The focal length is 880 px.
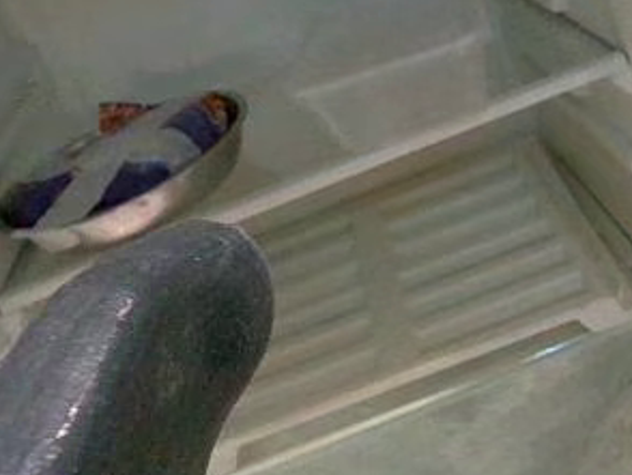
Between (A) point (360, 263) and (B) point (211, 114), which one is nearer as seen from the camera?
(B) point (211, 114)

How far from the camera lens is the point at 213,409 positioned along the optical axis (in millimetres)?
94

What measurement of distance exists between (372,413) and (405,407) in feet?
0.069

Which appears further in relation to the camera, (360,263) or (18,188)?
(360,263)

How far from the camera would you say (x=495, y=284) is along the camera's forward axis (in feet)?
1.949

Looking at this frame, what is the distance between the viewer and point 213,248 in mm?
93

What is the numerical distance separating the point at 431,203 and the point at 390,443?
0.696 feet

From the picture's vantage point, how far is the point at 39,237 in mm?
496

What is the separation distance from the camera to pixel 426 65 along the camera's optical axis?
2.117 feet

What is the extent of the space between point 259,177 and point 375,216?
22.8 centimetres

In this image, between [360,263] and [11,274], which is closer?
[11,274]

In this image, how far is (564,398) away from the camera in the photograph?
57.7 centimetres

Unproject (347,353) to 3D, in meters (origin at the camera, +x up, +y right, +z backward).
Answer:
(-0.078, 0.022, -0.598)

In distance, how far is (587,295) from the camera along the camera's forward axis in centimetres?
54.9

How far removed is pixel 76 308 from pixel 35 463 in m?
0.016

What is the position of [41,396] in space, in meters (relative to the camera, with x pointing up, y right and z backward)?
(-0.011, -0.020, -0.067)

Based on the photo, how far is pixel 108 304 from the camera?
7.6 cm

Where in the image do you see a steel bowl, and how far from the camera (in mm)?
[121,162], 519 mm
